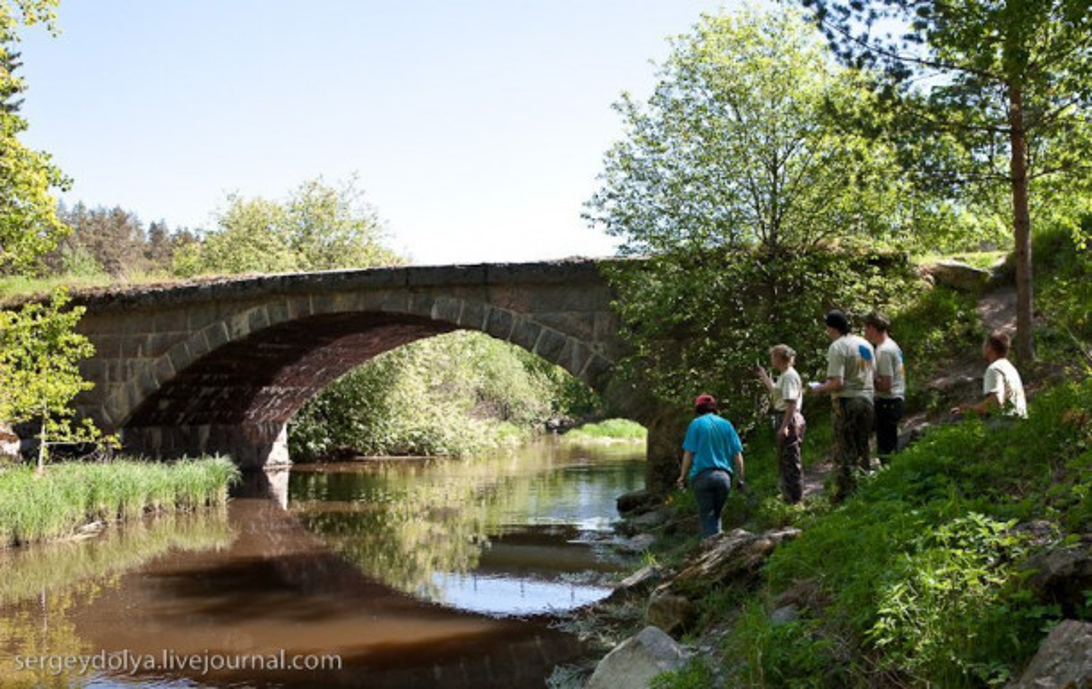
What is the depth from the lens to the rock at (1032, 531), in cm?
447.5
